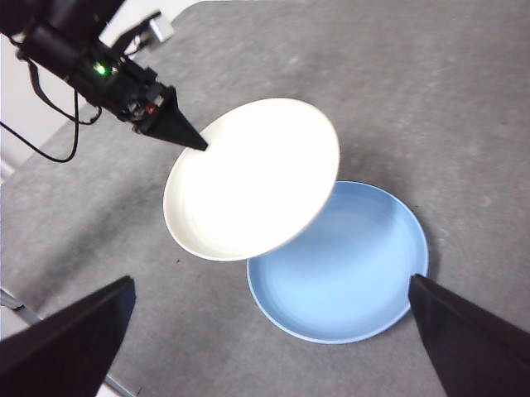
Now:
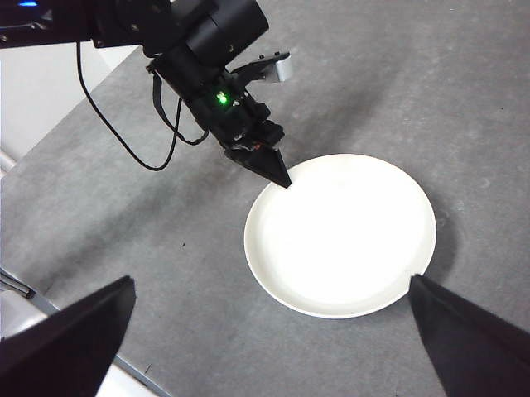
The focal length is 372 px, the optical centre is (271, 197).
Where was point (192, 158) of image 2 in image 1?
hidden
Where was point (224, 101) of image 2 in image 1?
moved
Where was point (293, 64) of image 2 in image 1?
[291, 74]
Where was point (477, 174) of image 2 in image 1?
[478, 192]
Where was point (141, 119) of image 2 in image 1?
hidden
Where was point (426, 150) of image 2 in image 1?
[425, 167]
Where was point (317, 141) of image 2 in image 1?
hidden
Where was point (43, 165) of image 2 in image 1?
[39, 175]
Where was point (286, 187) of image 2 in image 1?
hidden
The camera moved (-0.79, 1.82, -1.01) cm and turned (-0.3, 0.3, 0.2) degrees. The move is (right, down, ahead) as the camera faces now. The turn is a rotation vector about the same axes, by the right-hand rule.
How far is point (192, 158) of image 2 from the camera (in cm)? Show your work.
Same point in image 1: hidden, so can't triangulate
Depth ≈ 60.4 cm
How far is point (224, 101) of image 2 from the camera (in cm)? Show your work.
Same point in image 1: it moved, so can't triangulate
Depth ≈ 38.1 cm
